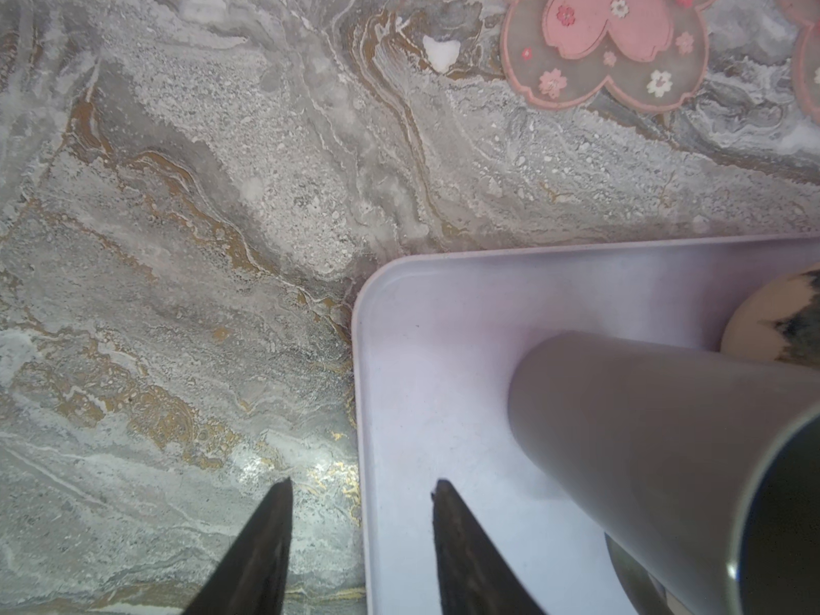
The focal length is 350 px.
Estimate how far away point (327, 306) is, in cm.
19.2
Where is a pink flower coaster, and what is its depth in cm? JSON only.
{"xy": [573, 45], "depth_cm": 19.4}
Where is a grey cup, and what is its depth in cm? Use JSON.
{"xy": [703, 449], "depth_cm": 9.3}
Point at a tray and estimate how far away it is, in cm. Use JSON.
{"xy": [450, 314], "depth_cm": 19.2}
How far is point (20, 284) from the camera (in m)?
0.183
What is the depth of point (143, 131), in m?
0.185
